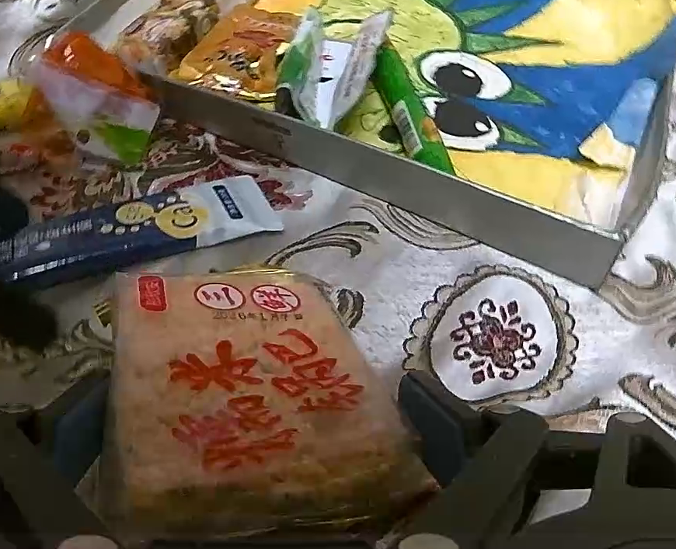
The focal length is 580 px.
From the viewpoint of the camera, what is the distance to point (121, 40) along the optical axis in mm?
303

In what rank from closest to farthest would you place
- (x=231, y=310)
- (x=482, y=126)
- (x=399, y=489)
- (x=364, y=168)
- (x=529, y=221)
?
(x=399, y=489) → (x=231, y=310) → (x=529, y=221) → (x=364, y=168) → (x=482, y=126)

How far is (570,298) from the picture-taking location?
0.219 metres

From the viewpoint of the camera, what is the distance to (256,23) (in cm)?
34.0

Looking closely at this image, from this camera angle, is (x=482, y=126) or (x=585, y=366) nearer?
(x=585, y=366)

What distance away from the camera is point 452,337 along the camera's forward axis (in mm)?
206

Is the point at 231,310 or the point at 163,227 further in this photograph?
the point at 163,227

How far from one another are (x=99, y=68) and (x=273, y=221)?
0.110 meters

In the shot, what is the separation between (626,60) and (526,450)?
30.5 centimetres

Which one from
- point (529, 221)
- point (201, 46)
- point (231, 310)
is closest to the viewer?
point (231, 310)

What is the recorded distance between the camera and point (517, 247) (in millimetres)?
229

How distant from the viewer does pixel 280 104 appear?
252 mm

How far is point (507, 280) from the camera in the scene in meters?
0.225

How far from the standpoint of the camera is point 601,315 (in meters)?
0.214

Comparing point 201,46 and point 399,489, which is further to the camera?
point 201,46

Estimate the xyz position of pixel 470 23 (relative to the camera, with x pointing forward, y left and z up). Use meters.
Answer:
(0.340, -0.088, 0.158)

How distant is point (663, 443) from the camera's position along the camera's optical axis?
3.17 inches

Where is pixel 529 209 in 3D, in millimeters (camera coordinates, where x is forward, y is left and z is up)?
(213, -74, 24)

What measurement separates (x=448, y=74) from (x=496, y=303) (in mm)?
151

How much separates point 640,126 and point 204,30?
0.833ft

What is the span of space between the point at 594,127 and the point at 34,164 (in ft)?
0.933

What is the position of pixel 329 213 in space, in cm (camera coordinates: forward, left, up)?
(25.3, 0.3, 2.7)
